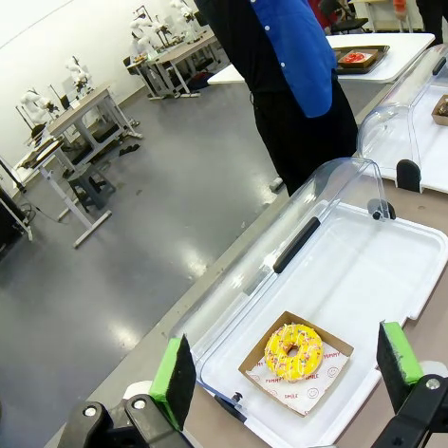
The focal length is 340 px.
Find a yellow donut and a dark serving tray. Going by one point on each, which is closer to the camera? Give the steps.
Yellow donut: pixel (295, 367), depth ≈ 49.8 cm
Dark serving tray: pixel (382, 54), depth ≈ 126.2 cm
Compare the depths: 49.8 < 126.2
Closer: yellow donut
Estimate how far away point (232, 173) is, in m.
2.765
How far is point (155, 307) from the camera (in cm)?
204.6
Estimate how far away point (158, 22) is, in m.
4.790
